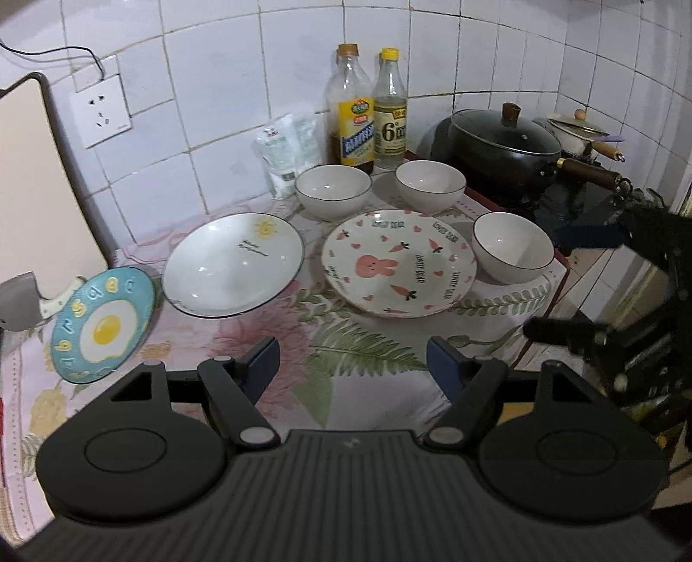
distance camera the spot at pixel (x=431, y=332)
~36.2 centimetres
Give me the depth of the spot at pixel (x=270, y=92).
~47.1 centimetres
How much distance separates the camera from the spot at pixel (x=492, y=45)?
~61.5 centimetres
Which one is more distant from the lens: the spot at pixel (x=413, y=391) or the spot at pixel (x=246, y=103)?
the spot at pixel (x=246, y=103)
